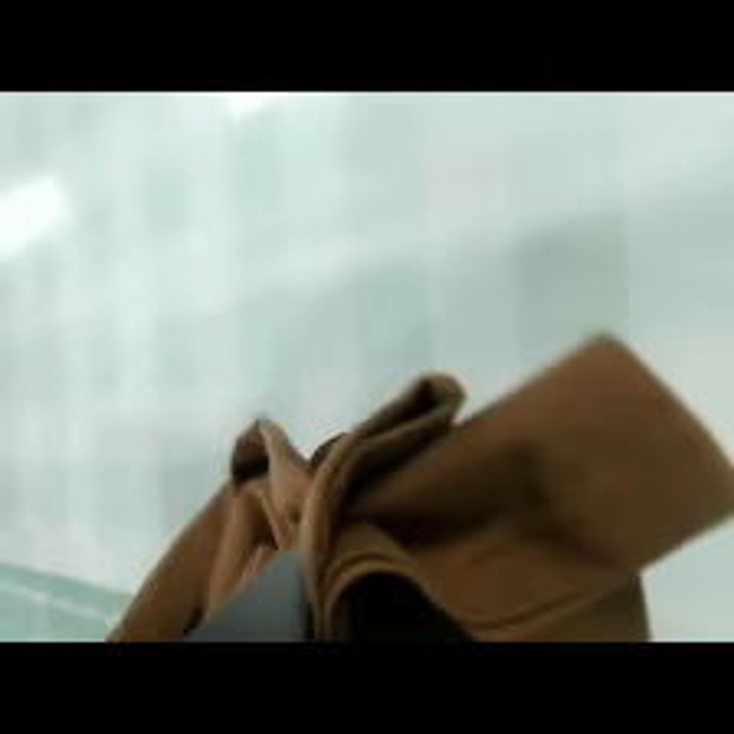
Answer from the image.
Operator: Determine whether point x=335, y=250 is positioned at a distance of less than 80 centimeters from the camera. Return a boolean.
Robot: true
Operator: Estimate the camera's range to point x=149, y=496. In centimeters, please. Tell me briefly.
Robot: Point x=149, y=496 lies at roughly 43.3 centimeters from the camera.
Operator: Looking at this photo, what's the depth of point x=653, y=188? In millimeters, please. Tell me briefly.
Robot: The z-distance from the camera to point x=653, y=188 is 225 millimeters.
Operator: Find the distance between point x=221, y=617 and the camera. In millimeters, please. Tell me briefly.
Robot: From where the picture was taken, point x=221, y=617 is about 140 millimeters away.
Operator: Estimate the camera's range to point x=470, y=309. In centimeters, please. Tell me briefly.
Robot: From the lens, point x=470, y=309 is about 27.7 centimeters away.
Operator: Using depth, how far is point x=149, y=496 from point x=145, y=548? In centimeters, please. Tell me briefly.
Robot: Taking depth into account, point x=149, y=496 and point x=145, y=548 are 3.1 centimeters apart.
